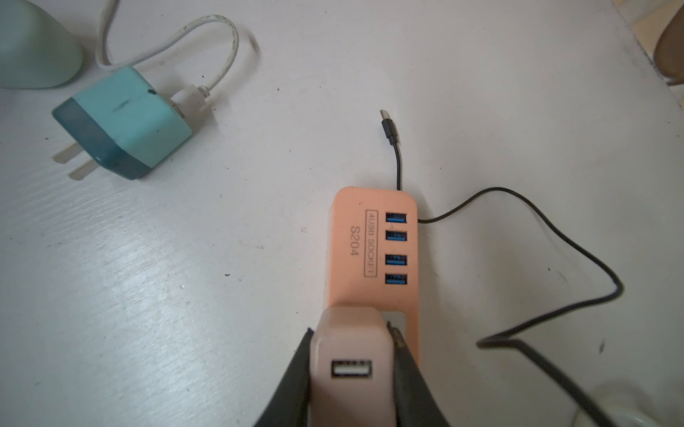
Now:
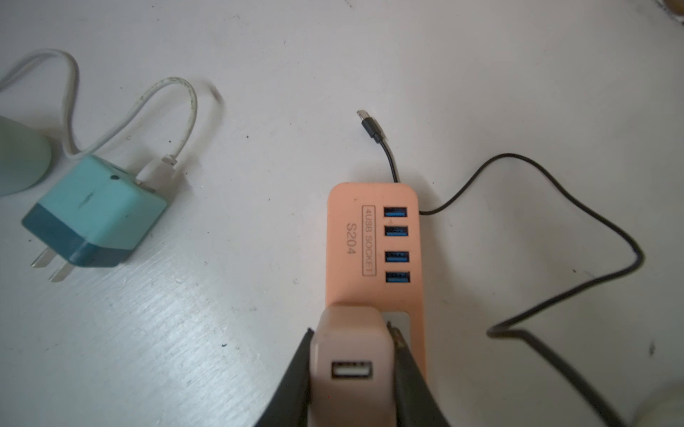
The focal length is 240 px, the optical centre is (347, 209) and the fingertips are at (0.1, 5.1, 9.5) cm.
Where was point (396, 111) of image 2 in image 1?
[410, 124]
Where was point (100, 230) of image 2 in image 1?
[130, 136]
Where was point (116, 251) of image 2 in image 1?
[138, 163]
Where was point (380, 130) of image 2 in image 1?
[396, 134]
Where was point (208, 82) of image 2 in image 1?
[248, 31]
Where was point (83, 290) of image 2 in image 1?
[95, 197]
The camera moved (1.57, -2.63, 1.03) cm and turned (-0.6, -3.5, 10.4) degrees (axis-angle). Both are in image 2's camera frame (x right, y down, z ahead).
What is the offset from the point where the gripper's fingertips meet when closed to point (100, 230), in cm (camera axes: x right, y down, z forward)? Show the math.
Match in image 1: (130, 136)
Lens distortion: small, but non-square pixels can throw off triangulation
Estimated depth: about 12.3 cm
Right of the camera = (x - centre x) * depth / focal length = (100 - 347) * 12.3 / 240 = -12.7 cm
Down from the camera = (y - centre y) * depth / focal length = (230 - 209) * 12.3 / 240 = 1.1 cm
From the fingertips = (right, down, depth) - fingertips = (-12.7, 1.1, 12.3) - (0.1, 5.1, 9.5) = (-12.8, -4.0, 2.8) cm
If I closed now, would that point be between the fingertips? no
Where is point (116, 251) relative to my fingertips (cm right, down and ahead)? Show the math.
Match in image 1: (138, 163)
Lens distortion: small, but non-square pixels can throw off triangulation
Estimated depth: about 13.3 cm
Right of the camera: about -12.9 cm
Down from the camera: about 2.2 cm
From the fingertips = (right, down, depth) - fingertips = (-12.9, 2.2, 13.3) - (0.1, 5.1, 9.5) = (-13.0, -2.9, 3.8) cm
If I closed now, would that point be between the fingertips? no
